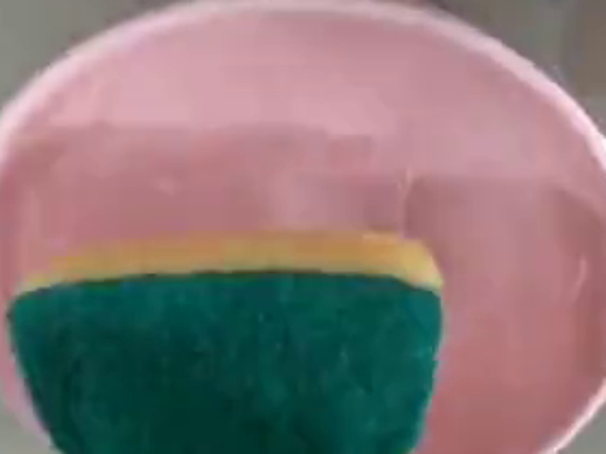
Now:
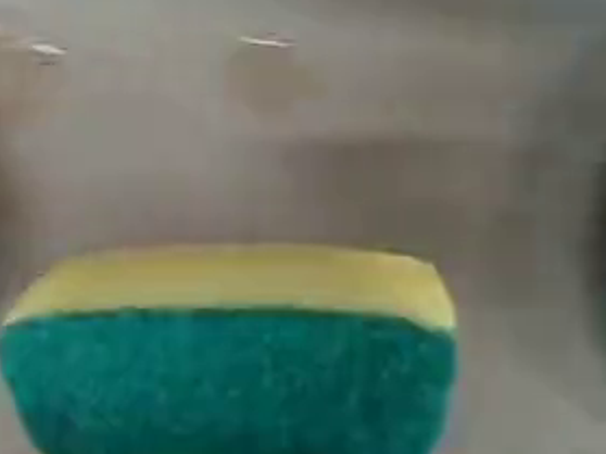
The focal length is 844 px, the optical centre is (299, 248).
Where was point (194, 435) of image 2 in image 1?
moved
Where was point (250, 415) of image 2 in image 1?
moved
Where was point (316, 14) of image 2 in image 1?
out of view
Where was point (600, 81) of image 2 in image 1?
out of view
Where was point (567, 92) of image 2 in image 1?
out of view
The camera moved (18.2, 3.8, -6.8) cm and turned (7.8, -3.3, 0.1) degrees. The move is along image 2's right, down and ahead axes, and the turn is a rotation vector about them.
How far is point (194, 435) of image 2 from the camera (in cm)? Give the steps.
Match in image 1: it moved, so can't triangulate
Depth by eye ≈ 11.9 cm
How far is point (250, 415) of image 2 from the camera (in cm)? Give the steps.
Match in image 1: it moved, so can't triangulate
Depth by eye ≈ 11.8 cm
